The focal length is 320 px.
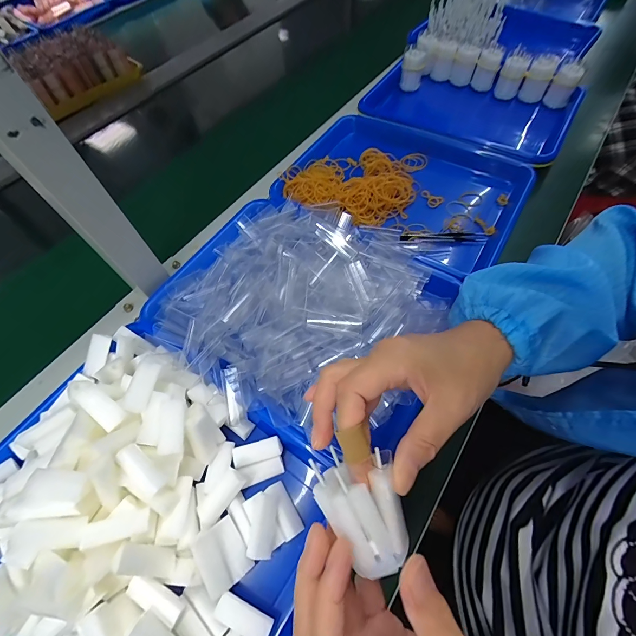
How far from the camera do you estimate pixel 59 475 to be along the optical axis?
25.5 centimetres

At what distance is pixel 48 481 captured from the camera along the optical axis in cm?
25.2

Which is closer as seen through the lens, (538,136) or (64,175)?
(64,175)

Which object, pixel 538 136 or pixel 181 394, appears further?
pixel 538 136

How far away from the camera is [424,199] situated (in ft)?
1.586

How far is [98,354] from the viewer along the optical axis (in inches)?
13.60

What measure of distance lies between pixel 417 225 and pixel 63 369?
621 millimetres

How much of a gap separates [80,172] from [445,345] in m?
0.335

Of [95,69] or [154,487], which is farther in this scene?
[95,69]

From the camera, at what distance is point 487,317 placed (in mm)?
234

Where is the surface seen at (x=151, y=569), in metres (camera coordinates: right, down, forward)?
(-0.130, 0.196, 0.252)

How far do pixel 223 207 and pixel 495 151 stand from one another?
158.5cm

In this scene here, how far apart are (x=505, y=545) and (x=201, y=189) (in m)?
1.929

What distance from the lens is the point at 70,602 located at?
0.228 metres

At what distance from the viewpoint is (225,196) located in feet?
5.969

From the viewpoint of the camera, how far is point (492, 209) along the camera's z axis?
0.469 metres

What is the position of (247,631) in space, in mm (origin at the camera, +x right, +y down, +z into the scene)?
(-54, 240, 246)

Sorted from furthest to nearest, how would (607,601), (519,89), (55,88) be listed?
1. (55,88)
2. (519,89)
3. (607,601)

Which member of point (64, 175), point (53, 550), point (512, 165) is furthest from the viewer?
point (512, 165)

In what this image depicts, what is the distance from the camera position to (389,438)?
212 millimetres

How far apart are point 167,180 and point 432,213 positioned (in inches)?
70.61

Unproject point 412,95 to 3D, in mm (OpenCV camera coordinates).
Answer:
(181, -427, 618)

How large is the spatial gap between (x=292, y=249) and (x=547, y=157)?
41.4 cm
